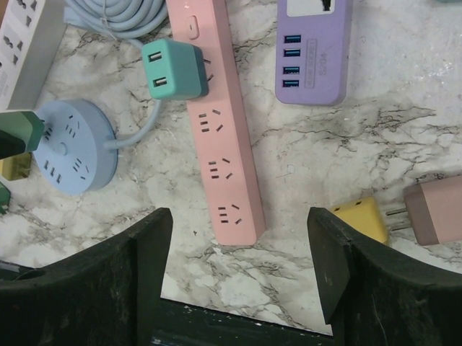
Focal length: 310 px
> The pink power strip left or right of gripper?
Left
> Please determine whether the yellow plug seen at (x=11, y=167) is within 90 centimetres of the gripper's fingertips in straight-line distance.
Yes
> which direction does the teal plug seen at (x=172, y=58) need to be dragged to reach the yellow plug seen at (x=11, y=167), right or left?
Left
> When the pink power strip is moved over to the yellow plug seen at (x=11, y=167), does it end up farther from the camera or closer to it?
Farther
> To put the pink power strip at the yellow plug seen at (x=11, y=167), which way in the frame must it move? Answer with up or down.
Down
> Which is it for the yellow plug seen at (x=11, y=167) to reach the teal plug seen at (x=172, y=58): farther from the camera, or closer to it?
Closer
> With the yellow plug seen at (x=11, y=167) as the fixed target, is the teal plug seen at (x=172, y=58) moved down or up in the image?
Down
